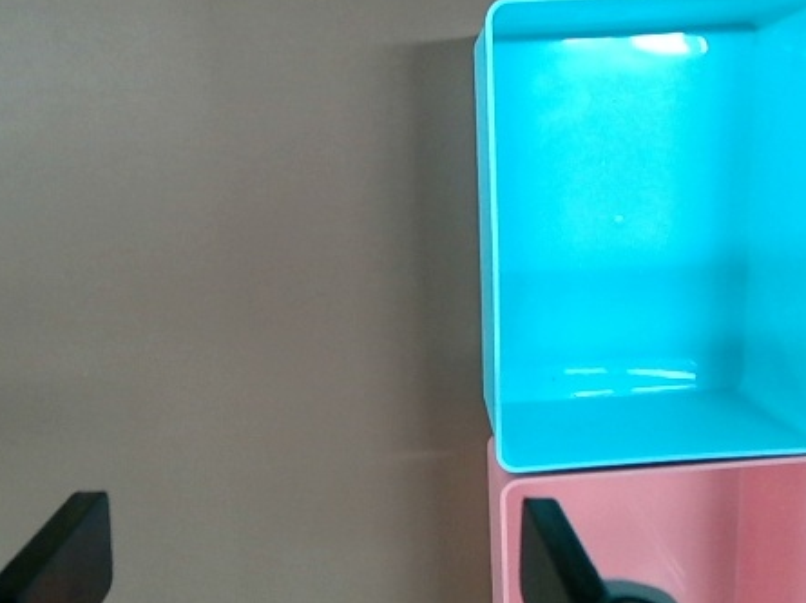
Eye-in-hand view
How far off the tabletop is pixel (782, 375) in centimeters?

4.6

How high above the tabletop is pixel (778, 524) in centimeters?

4.5

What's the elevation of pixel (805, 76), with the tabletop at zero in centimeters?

5.5

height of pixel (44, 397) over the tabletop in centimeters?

0.0

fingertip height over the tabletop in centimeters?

39.8

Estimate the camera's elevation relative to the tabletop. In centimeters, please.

54.8

